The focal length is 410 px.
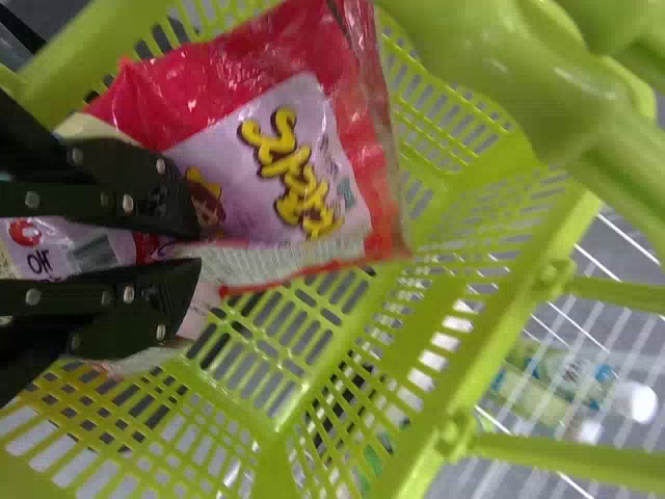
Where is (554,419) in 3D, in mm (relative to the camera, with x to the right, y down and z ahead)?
(266, 212, 497)

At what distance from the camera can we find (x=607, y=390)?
1.520ft

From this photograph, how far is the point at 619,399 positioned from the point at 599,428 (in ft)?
0.168

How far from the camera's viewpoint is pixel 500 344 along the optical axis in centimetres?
19.2

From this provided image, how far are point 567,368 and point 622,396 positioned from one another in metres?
0.067

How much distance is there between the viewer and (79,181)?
0.137 meters

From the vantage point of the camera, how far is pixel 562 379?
0.504 meters

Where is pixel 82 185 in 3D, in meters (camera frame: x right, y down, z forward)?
(-0.086, -0.021, 0.137)

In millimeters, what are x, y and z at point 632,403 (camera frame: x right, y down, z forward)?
(316, 168, 434)

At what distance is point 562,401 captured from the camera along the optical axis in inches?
19.50

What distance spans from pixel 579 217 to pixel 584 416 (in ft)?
1.266

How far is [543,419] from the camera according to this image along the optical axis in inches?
19.95

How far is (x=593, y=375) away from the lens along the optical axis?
48.2cm

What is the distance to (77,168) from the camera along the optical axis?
0.441 ft

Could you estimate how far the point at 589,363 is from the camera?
1.630ft
